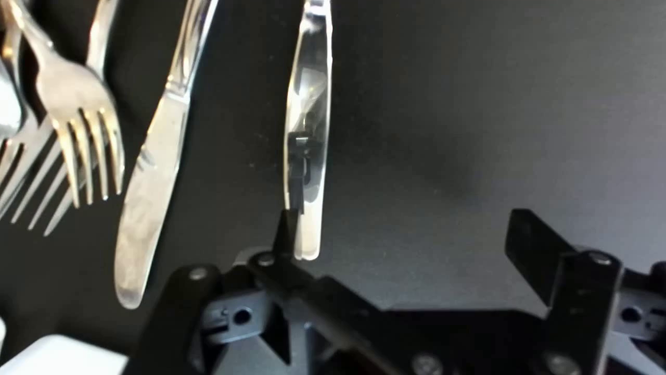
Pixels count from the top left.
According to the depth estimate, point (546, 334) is 0.076 meters from the camera.
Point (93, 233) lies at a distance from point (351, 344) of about 0.160 meters.
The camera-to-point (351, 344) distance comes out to 0.077 meters.
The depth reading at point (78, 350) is 0.188 meters.
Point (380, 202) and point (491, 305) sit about 0.089 meters from each other.
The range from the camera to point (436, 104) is 0.168 meters.
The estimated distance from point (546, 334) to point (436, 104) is 0.113 meters.
